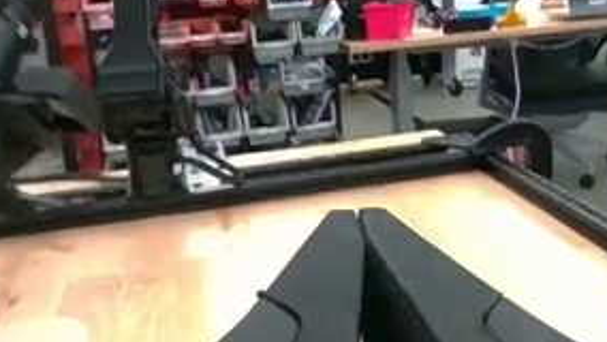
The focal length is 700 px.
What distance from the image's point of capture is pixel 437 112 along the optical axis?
11.236 feet

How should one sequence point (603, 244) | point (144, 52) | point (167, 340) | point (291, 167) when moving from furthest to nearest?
point (291, 167) > point (144, 52) > point (603, 244) > point (167, 340)

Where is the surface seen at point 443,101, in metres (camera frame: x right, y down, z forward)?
(0.737, -0.372, 3.639)

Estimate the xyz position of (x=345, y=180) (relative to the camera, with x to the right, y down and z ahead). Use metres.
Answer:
(0.045, 0.009, 0.758)

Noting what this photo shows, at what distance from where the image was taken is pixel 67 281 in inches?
23.15

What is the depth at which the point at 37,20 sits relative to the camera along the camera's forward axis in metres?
0.468

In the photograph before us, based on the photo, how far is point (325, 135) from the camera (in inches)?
91.06

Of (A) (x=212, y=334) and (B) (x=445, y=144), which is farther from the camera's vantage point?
(B) (x=445, y=144)

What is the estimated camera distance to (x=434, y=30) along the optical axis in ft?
7.770

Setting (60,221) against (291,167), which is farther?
(291,167)

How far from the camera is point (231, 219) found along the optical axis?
2.291 feet

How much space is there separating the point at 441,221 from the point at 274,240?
0.156m

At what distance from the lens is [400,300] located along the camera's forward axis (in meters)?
0.078

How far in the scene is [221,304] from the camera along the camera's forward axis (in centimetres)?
53.4

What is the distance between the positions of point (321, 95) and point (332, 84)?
0.050 metres

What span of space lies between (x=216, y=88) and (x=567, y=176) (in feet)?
5.357

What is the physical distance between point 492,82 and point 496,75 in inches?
1.46

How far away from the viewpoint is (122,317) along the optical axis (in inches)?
20.74

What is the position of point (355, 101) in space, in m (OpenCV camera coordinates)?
(0.281, -0.381, 3.719)

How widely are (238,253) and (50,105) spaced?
0.848ft

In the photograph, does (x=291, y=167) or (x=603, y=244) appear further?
(x=291, y=167)

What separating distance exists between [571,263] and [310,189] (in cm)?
28.9

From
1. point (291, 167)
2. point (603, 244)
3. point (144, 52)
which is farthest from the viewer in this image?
point (291, 167)
